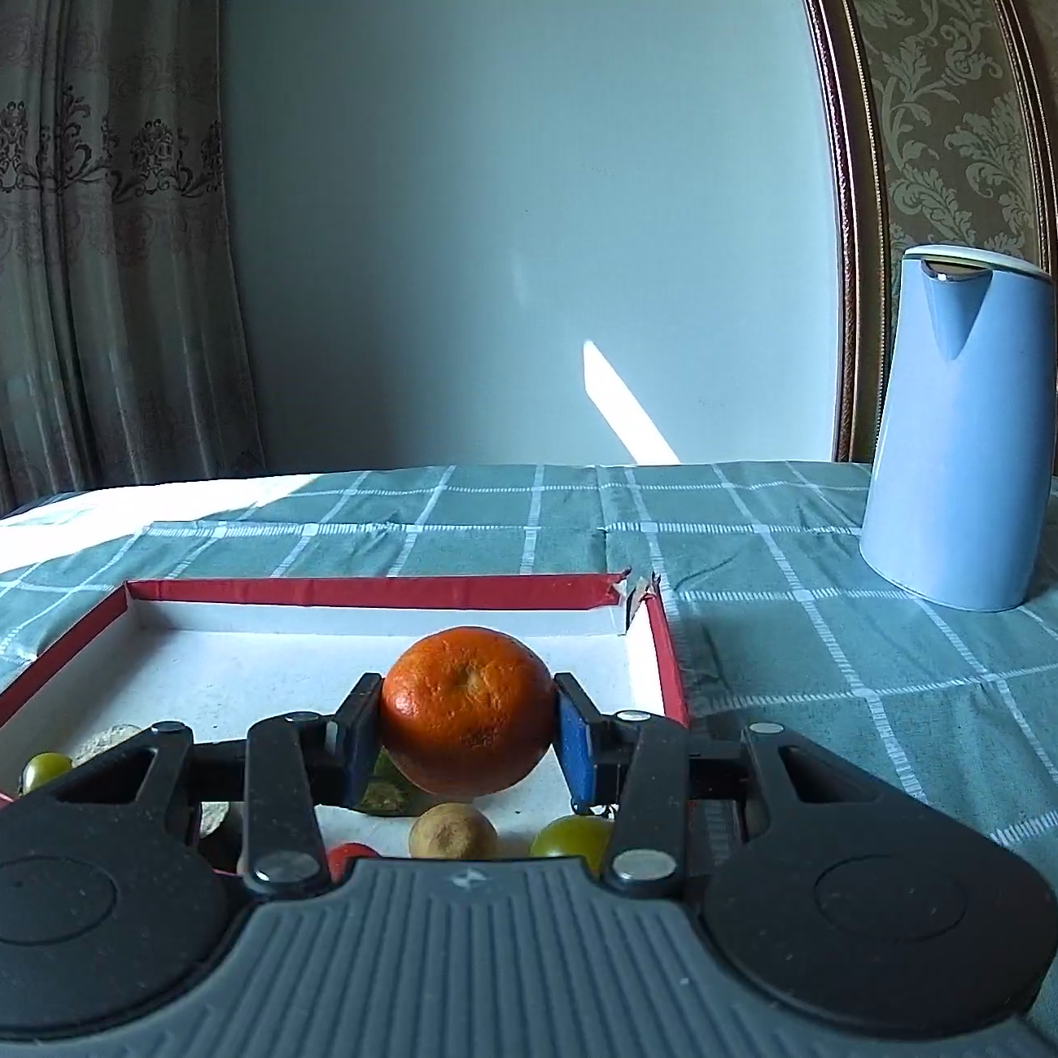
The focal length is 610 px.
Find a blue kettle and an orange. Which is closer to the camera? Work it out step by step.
Blue kettle: at (968, 427), depth: about 26.8 cm
Orange: at (465, 721), depth: about 11.5 cm
Depths: 11.5 < 26.8
Closer to the camera: orange
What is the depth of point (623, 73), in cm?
76.4
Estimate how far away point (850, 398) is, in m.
0.74
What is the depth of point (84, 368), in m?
0.91
